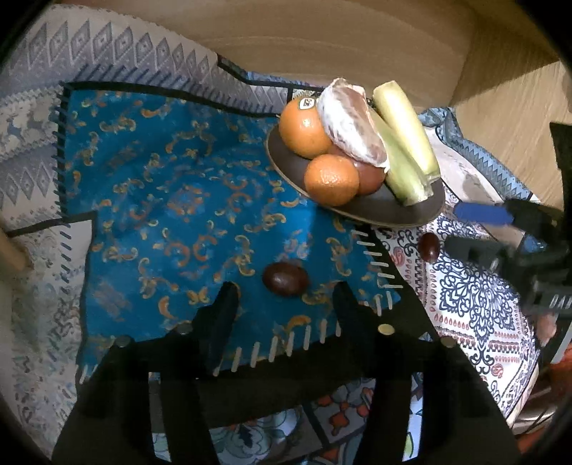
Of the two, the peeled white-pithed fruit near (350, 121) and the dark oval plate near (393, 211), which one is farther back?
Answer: The dark oval plate
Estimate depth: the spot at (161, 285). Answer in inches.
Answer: Roughly 5 inches
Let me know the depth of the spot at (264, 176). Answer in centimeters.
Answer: Roughly 19 centimeters
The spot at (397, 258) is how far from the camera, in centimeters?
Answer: Roughly 16 centimeters
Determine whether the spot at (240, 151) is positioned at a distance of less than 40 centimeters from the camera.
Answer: Yes
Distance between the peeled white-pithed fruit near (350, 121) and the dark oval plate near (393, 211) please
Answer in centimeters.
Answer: Roughly 8 centimeters
